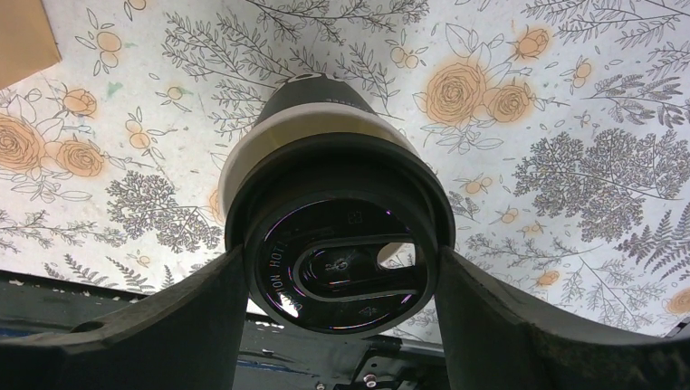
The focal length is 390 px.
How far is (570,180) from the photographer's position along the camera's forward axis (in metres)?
0.313

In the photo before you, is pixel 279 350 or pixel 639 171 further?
pixel 279 350

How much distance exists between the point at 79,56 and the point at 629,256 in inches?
18.39

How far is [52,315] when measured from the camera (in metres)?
0.325

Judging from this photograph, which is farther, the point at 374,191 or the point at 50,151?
the point at 50,151

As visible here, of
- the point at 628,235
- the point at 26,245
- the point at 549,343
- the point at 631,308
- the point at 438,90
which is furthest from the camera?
the point at 631,308

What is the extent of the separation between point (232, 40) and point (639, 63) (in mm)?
271

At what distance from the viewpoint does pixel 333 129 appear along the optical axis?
138 millimetres

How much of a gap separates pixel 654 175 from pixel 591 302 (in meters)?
0.146

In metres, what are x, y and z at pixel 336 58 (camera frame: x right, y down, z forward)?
(-0.006, -0.085, 0.246)

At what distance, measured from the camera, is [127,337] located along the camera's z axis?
6.7cm

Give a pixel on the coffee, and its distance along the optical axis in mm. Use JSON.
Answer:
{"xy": [312, 122], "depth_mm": 142}

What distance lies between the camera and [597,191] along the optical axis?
1.054 ft

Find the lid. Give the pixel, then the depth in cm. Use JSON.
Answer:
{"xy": [345, 275], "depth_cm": 14.4}

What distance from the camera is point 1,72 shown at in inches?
7.10

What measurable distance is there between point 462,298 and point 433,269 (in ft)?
0.090

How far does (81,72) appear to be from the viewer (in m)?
0.233

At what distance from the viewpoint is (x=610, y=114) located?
0.939ft

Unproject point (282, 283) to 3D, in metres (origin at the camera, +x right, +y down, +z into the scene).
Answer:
(-0.023, 0.032, 0.141)
